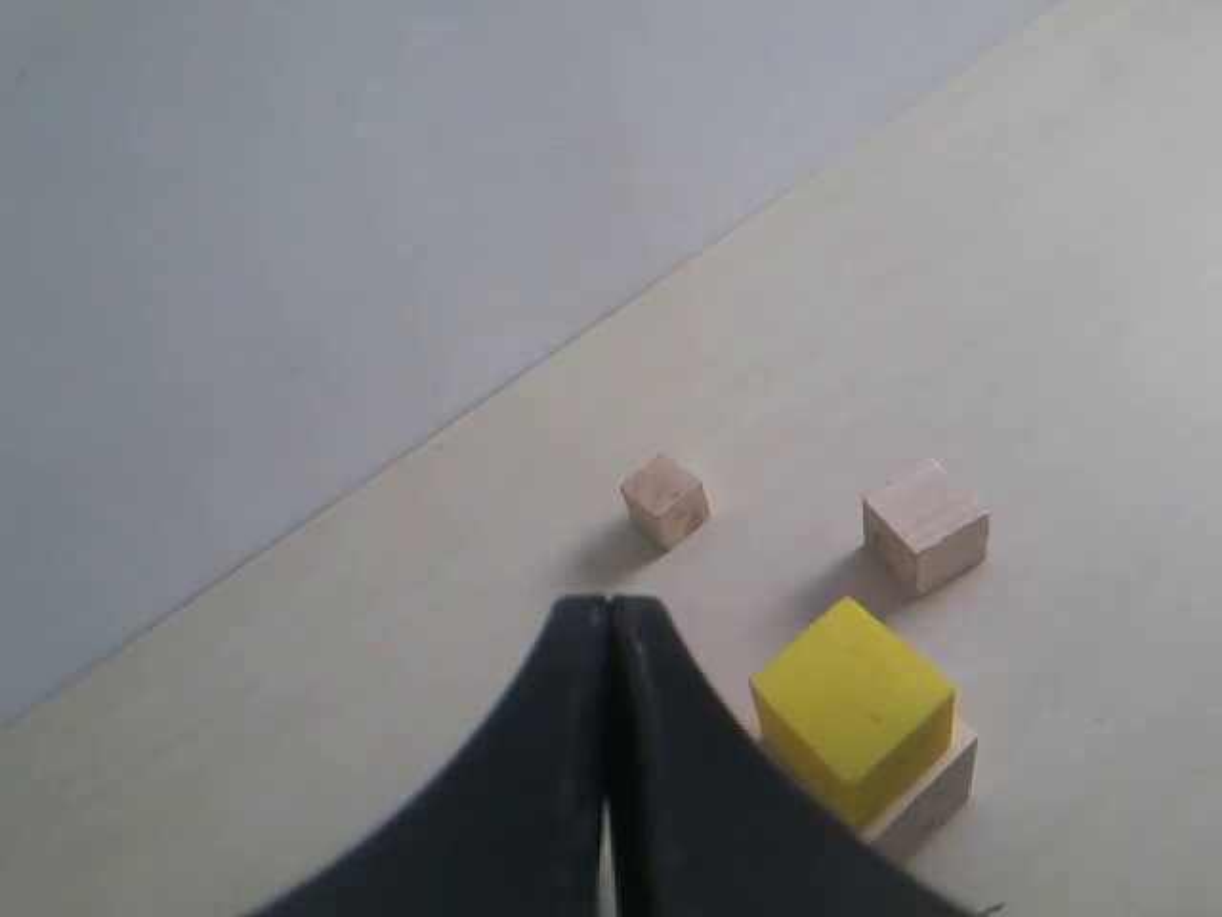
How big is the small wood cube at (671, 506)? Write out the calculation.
Physical size ≈ 5.5 cm
Edge pixels: (637, 472), (695, 530)
Apparent size = sqrt((695 - 637)^2 + (530 - 472)^2) = 82 px
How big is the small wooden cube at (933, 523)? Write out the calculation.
Physical size ≈ 6.8 cm
Edge pixels: (876, 555), (978, 498)
Apparent size = sqrt((978 - 876)^2 + (555 - 498)^2) = 117 px
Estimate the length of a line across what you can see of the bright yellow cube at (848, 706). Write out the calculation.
Physical size ≈ 8.0 cm
Edge pixels: (788, 646), (919, 777)
Apparent size = sqrt((919 - 788)^2 + (777 - 646)^2) = 185 px
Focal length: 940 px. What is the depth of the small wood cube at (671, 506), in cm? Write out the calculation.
Depth = focal length * physical size / apparent size = 940 * 5.5 / 82 = 63.0 cm
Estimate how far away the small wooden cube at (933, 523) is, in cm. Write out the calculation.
Depth = focal length * physical size / apparent size = 940 * 6.8 / 117 = 54.6 cm
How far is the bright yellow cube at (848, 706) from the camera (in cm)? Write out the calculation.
Depth = focal length * physical size / apparent size = 940 * 8.0 / 185 = 40.6 cm
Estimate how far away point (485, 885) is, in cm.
6.1
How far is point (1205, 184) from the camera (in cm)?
72.7
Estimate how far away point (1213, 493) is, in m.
0.561
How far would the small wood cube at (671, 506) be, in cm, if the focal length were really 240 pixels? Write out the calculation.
Depth = focal length * physical size / apparent size = 240 * 5.5 / 82 = 16.1 cm
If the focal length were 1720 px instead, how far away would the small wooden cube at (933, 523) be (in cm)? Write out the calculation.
Depth = focal length * physical size / apparent size = 1720 * 6.8 / 117 = 100.0 cm
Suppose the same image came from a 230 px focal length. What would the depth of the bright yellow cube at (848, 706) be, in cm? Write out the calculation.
Depth = focal length * physical size / apparent size = 230 * 8.0 / 185 = 9.9 cm
